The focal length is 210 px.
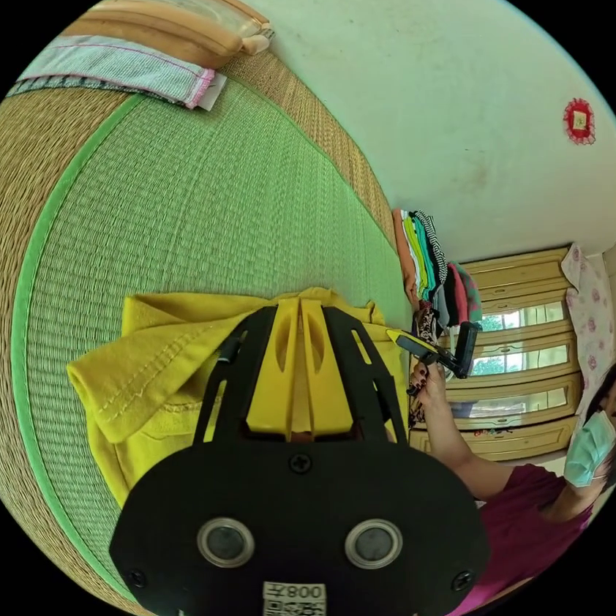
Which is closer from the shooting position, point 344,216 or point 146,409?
point 146,409

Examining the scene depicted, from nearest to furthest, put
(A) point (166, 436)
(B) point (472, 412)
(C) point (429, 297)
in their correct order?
(A) point (166, 436), (C) point (429, 297), (B) point (472, 412)

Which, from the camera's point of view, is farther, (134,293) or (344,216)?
(344,216)

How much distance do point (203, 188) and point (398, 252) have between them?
3.291 feet

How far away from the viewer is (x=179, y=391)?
0.120 m

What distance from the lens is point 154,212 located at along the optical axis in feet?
0.448

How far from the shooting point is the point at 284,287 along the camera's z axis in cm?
27.0

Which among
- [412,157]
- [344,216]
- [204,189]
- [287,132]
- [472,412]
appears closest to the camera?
[204,189]

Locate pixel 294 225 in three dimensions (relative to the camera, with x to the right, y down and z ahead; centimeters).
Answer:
(-2.0, -12.7, 30.2)

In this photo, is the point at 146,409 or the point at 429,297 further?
the point at 429,297

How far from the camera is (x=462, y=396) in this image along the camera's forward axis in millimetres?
1636

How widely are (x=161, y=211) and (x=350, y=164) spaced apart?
62.8 centimetres

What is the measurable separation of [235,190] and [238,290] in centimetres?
12.3

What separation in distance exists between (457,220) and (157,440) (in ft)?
5.379

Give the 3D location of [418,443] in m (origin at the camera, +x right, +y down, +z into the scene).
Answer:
(1.177, 1.420, 1.701)

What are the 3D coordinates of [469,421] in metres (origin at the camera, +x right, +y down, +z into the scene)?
(1.658, 1.146, 1.522)

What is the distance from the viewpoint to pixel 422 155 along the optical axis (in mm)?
672

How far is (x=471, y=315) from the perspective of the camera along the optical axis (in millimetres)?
1326

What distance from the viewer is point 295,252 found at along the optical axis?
0.980ft

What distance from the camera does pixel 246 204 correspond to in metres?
0.227

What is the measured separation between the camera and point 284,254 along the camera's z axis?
0.277 m

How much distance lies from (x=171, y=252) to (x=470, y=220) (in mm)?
1616
